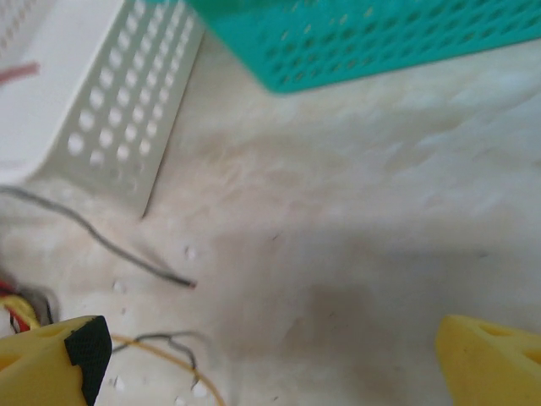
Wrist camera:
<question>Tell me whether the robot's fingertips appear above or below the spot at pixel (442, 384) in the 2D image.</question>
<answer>above</answer>
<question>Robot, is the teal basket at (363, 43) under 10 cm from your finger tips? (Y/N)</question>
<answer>N</answer>
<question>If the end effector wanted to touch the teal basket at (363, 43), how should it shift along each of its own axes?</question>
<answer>right 5.4 cm, up 7.4 cm and forward 14.3 cm</answer>
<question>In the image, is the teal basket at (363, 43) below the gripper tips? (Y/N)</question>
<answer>N</answer>
